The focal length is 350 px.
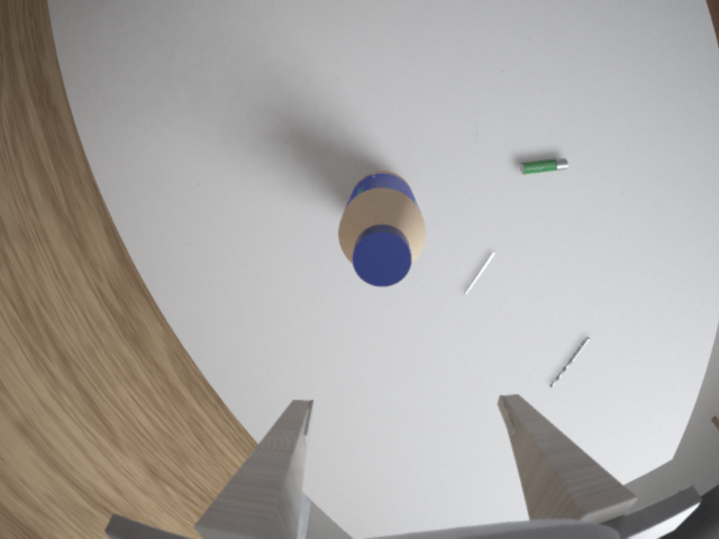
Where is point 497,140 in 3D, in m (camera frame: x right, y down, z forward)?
(0.115, -0.109, 0.265)

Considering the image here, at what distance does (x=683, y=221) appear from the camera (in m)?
0.27

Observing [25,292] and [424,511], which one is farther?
[424,511]

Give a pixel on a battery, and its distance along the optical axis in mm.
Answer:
(544,166), 260 mm

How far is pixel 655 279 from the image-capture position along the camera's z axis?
304 millimetres

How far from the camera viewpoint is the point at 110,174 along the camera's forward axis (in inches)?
11.61

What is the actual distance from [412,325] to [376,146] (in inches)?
6.88

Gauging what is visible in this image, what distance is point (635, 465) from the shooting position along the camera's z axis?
0.46 m

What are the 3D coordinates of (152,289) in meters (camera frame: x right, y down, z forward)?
(-0.234, 0.022, 0.347)

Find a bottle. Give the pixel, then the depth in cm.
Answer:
(382,224), 18.4 cm

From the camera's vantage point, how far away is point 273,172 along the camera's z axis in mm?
289

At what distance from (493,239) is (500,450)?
0.32 m

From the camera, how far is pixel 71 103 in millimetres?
262

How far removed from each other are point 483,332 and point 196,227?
308mm

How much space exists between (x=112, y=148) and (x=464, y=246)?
0.36 metres

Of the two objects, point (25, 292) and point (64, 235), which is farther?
point (64, 235)

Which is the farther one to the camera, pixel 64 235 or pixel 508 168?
pixel 64 235

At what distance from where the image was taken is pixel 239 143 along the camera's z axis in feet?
0.92

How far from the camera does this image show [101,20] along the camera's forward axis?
0.23m
